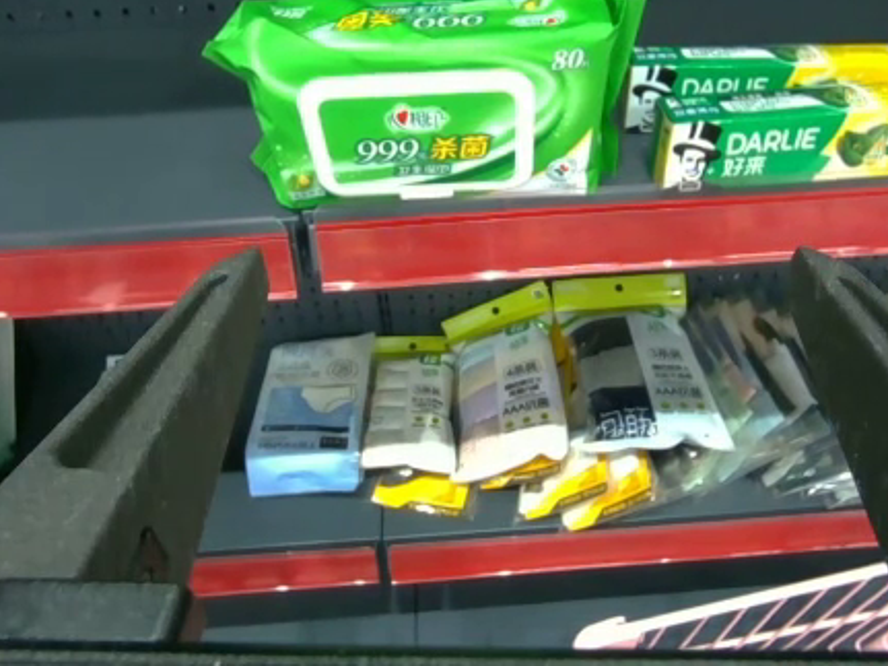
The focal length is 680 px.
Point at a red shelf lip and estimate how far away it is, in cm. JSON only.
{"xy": [27, 283], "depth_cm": 38.3}
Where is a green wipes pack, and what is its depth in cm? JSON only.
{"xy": [435, 91], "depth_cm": 32.4}
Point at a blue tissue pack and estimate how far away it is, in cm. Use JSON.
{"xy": [301, 446], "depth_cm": 71.8}
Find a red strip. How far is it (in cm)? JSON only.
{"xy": [660, 234], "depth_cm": 40.0}
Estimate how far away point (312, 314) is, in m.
0.821
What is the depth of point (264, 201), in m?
0.399
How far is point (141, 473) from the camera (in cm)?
8.2
